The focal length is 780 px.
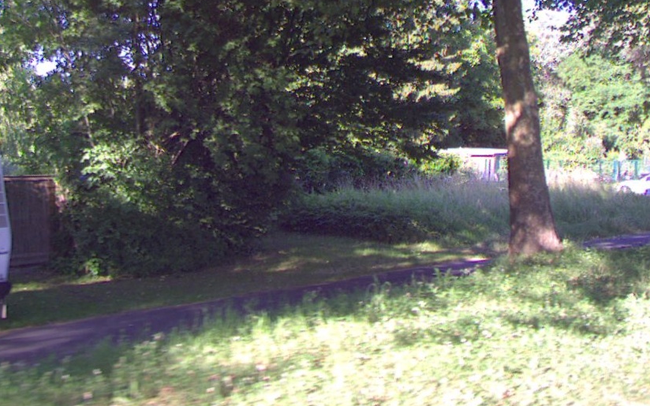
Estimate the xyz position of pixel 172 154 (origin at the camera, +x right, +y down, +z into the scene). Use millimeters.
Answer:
(-3459, -1046, 17380)

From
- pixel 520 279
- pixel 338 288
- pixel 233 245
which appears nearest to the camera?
pixel 520 279

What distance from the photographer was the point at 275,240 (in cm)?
2129

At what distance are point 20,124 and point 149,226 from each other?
140 inches

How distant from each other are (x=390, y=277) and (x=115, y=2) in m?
8.68

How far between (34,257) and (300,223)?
32.2ft

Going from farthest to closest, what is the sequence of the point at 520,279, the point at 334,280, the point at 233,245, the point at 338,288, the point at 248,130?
the point at 233,245 > the point at 248,130 > the point at 334,280 > the point at 338,288 > the point at 520,279

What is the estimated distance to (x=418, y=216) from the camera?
74.2 ft

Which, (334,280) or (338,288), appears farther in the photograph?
(334,280)

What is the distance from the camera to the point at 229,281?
15114 mm

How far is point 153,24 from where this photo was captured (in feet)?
52.1

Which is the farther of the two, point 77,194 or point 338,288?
point 77,194

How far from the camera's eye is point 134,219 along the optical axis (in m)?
17.2

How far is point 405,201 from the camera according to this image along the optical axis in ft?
81.8

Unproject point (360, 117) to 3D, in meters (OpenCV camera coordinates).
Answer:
(0.82, -2.04, 19.46)

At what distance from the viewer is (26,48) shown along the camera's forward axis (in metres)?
17.8

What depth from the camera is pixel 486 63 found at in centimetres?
6241

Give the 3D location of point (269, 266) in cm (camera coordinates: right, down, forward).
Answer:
(-127, 134, 1744)

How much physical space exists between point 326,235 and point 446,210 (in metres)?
4.16

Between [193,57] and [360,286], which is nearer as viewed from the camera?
[360,286]

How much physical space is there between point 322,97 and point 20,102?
7.31 meters

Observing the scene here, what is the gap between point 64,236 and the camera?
53.4 feet

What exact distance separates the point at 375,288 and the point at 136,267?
521cm
